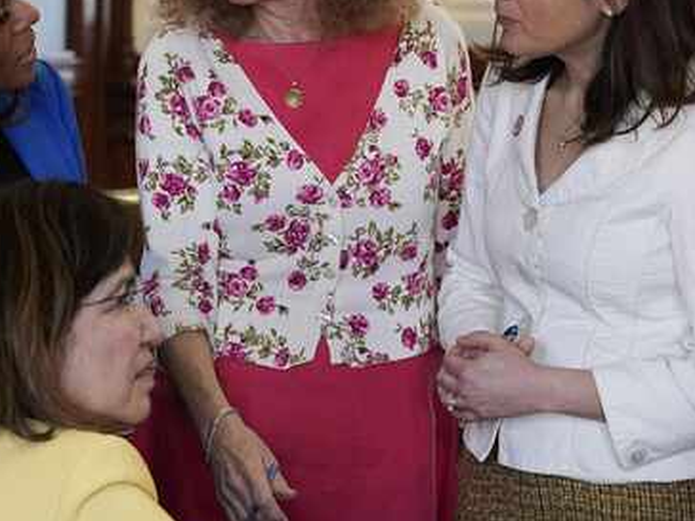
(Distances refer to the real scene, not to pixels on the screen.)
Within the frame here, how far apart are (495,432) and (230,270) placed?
437mm

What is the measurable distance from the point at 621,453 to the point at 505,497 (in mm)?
161

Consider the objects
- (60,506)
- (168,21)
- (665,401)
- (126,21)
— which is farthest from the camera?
(126,21)

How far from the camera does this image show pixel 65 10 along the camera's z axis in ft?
23.5

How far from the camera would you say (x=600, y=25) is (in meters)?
2.64

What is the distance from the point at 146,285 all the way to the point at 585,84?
59 cm

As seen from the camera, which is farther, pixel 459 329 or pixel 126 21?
pixel 126 21

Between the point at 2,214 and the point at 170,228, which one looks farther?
the point at 170,228

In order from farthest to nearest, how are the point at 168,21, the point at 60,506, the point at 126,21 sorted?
the point at 126,21 → the point at 168,21 → the point at 60,506

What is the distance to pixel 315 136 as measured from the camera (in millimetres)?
2947

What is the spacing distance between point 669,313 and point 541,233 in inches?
6.5

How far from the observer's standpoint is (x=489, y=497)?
268 centimetres

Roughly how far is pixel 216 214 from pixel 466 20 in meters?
6.09

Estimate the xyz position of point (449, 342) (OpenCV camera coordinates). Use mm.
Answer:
(118, 94, 2781)

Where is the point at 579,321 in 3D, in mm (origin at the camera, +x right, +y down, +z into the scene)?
(252, 66, 2618)

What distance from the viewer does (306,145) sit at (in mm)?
2940

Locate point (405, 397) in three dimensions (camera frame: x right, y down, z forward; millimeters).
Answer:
(72, 170, 2993)

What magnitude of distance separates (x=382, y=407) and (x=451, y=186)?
0.95ft

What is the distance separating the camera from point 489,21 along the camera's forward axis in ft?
29.2

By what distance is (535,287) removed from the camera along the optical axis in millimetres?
2661

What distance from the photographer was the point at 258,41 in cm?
300

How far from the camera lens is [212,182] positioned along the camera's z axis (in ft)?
9.58
